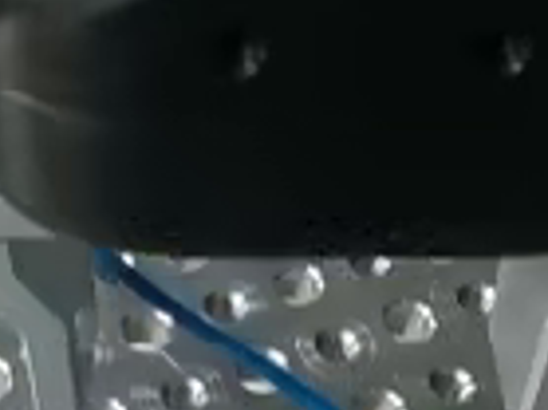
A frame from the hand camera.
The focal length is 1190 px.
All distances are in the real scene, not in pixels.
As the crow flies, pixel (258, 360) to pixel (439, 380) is 1.2 inches.
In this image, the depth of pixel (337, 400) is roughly 7.5 inches.
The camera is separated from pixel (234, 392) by 7.5 inches.
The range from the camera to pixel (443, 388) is 7.7 inches.
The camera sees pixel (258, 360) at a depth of 7.5 inches.
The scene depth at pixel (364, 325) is 8.0 inches.
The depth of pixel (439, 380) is 7.8 inches.
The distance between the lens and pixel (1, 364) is 7.4 inches.
